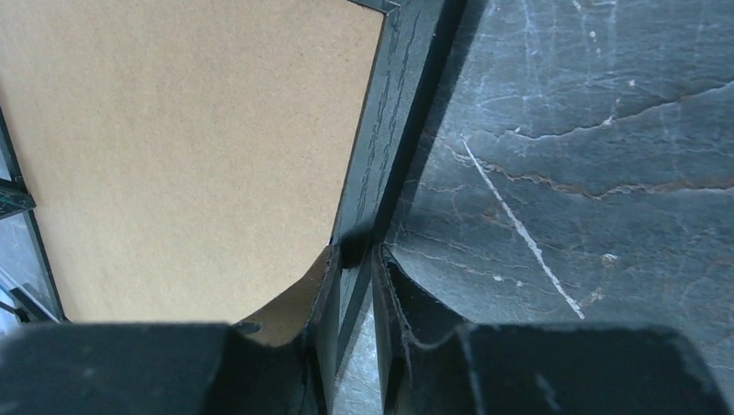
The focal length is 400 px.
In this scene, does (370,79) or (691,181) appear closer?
(691,181)

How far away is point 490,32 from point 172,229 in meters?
0.197

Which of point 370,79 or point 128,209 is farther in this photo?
point 128,209

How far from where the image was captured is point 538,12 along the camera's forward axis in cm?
10.0

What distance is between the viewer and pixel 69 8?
0.647ft

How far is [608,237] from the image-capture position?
0.367 feet

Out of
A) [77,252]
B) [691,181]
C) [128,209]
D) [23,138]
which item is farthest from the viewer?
[77,252]

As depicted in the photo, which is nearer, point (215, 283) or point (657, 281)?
point (657, 281)

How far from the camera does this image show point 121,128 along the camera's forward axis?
217 mm

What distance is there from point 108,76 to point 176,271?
4.60 inches

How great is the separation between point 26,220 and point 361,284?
382 millimetres

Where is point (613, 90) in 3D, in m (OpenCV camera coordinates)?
(0.061, -0.029, 0.098)

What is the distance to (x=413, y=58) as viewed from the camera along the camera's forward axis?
0.118 m

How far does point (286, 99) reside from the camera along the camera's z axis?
14.7 centimetres

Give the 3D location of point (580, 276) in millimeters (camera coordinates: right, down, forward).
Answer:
(65, 21, 121)

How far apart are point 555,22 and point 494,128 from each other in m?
0.030

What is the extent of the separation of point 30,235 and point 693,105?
1.643ft

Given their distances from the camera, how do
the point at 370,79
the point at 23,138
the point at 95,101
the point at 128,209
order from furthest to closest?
1. the point at 23,138
2. the point at 128,209
3. the point at 95,101
4. the point at 370,79

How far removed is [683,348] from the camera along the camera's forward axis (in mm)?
33

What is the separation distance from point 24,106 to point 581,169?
0.350 m

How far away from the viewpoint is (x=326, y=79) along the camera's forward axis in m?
0.134

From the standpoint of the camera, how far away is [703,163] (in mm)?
95

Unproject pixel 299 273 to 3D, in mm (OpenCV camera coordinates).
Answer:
(-31, 30, 182)
